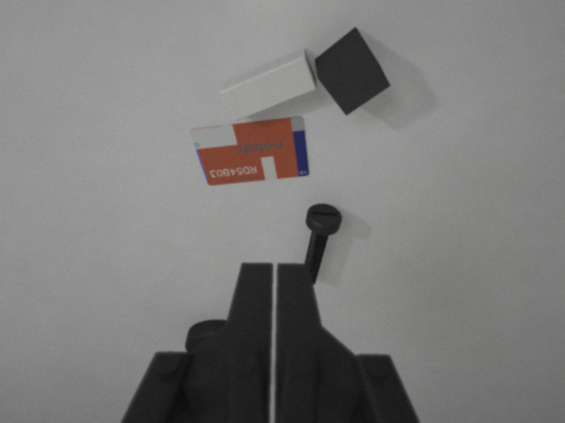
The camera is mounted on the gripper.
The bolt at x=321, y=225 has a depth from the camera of 12 inches.
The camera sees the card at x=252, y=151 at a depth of 11 inches.
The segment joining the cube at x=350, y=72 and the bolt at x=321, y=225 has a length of 5 inches.
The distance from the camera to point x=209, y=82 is 10 inches.
